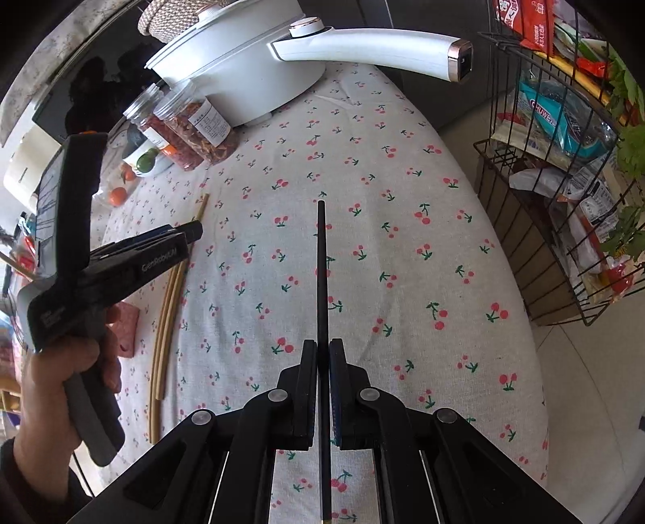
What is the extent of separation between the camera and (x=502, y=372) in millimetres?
117

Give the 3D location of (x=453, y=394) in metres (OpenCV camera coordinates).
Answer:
(0.077, 0.066, 0.124)

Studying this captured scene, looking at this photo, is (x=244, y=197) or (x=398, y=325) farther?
(x=244, y=197)

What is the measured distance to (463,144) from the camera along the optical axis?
1.628 feet

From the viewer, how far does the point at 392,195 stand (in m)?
0.185

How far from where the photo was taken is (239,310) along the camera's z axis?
0.197m

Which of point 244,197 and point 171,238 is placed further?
point 244,197

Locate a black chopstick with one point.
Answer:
(321, 274)

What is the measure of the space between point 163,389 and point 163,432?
0.048 meters

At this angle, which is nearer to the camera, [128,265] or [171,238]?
[128,265]

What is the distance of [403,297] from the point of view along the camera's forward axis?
15.8 cm

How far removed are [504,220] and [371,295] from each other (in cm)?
30.6

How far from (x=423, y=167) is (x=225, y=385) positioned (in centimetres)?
24.5

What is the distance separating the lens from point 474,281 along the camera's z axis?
0.142m

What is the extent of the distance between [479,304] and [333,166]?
17.2 cm

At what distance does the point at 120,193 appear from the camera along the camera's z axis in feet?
1.163

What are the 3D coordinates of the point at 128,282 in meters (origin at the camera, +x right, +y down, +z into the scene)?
(-0.102, -0.001, 0.100)

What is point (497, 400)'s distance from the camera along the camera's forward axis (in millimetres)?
112
